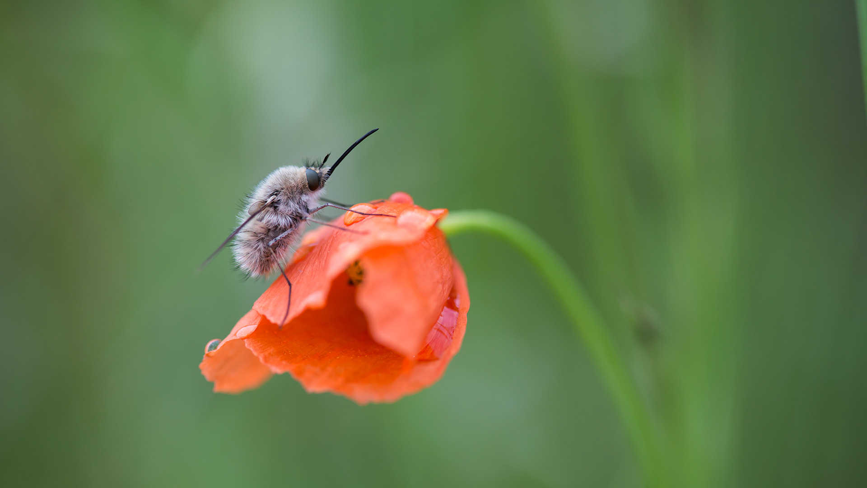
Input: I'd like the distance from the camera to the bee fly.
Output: 5 centimeters
